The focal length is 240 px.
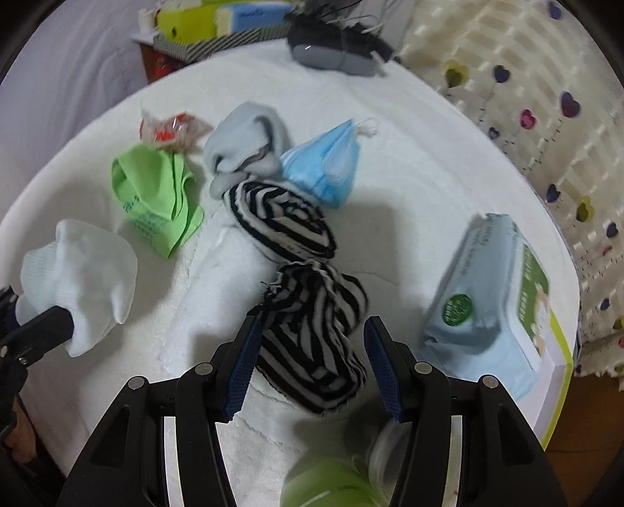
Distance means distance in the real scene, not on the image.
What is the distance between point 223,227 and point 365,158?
142 mm

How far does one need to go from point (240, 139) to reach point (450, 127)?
31.0cm

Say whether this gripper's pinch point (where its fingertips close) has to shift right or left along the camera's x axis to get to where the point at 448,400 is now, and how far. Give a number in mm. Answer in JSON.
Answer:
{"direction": "right", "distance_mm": 42}

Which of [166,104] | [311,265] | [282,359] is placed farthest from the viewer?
[166,104]

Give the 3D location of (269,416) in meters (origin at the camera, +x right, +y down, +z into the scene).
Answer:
(-0.025, 0.094, 0.123)

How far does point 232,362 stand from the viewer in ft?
0.263

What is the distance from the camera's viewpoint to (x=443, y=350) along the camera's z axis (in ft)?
0.379

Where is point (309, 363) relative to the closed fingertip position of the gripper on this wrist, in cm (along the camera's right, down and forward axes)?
(-0.1, 0.9, -3.0)

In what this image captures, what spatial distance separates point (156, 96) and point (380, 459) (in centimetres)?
39.7

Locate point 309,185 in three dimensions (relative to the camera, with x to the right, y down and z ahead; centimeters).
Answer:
(0.0, -5.3, 16.2)

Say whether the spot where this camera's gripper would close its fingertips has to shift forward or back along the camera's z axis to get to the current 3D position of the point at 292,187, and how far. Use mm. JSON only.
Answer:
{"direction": "forward", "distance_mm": 30}

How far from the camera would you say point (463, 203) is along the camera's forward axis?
21.5 centimetres

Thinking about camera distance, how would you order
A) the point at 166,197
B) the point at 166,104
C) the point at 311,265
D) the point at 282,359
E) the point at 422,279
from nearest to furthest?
the point at 282,359 < the point at 311,265 < the point at 166,197 < the point at 422,279 < the point at 166,104

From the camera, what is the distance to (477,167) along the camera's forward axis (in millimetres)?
248

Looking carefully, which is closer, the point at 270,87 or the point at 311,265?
the point at 311,265

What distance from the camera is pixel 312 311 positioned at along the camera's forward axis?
0.112 metres

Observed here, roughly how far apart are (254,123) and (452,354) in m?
0.183

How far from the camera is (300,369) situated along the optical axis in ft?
0.325

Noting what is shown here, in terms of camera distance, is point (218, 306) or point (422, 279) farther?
point (422, 279)

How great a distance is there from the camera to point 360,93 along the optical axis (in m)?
0.255

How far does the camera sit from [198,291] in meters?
0.126

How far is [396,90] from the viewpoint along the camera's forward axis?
0.281m

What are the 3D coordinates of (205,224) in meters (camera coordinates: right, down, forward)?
(-0.075, -0.026, 0.159)

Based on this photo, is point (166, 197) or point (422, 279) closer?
point (166, 197)

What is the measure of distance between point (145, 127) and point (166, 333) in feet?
0.528

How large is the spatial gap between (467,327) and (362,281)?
0.078m

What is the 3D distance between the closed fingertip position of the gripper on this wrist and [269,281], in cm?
3.5
